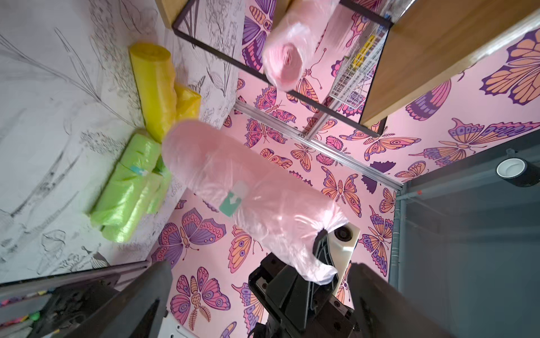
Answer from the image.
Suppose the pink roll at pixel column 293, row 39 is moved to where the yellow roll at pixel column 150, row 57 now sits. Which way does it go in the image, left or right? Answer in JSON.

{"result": "left"}

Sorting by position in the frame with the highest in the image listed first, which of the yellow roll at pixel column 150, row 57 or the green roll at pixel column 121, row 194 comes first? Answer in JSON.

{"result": "the yellow roll"}

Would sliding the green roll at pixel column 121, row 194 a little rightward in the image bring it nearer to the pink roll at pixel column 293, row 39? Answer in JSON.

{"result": "yes"}

